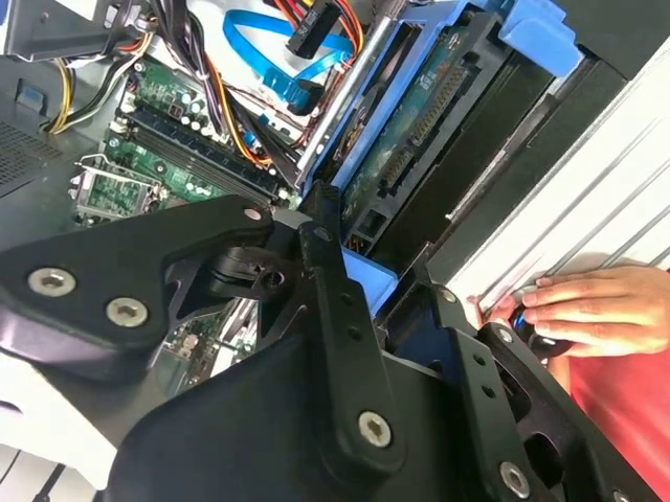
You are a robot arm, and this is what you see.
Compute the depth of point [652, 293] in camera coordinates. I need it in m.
~0.385 m

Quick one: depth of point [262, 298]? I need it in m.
~0.109 m

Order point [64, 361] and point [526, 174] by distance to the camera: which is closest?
point [64, 361]

